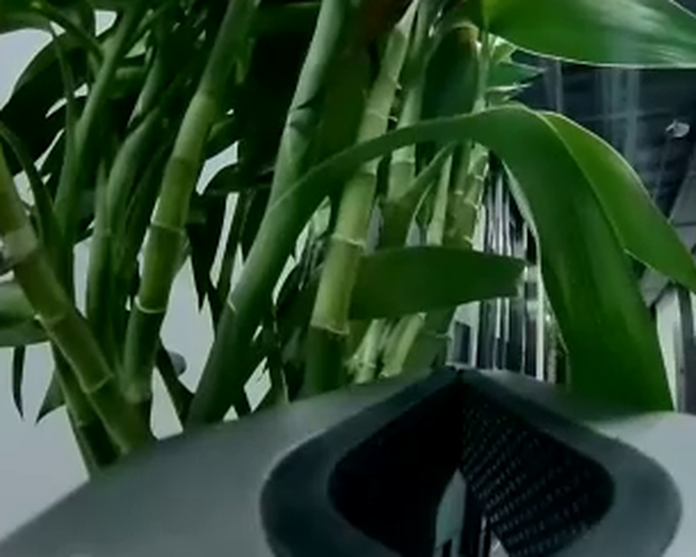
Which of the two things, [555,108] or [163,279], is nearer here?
[163,279]

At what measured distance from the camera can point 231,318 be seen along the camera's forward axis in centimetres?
15.3

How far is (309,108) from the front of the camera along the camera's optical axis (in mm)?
129

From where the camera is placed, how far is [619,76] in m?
1.673

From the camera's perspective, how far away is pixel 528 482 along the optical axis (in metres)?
0.076

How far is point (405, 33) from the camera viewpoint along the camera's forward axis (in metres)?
0.143

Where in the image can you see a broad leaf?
(601,275)

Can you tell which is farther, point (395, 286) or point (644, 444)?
point (395, 286)

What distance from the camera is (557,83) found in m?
1.709

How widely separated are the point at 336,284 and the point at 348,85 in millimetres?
83

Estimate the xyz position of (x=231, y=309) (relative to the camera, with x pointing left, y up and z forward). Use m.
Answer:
(0.049, -0.014, 0.152)

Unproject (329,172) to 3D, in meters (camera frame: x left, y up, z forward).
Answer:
(0.008, 0.041, 0.133)

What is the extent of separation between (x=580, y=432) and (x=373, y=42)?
0.159 m

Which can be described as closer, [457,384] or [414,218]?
[457,384]

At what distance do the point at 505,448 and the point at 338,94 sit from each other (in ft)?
0.461

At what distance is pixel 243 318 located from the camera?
0.499ft

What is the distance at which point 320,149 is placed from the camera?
0.136m

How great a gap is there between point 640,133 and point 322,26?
3.359 meters
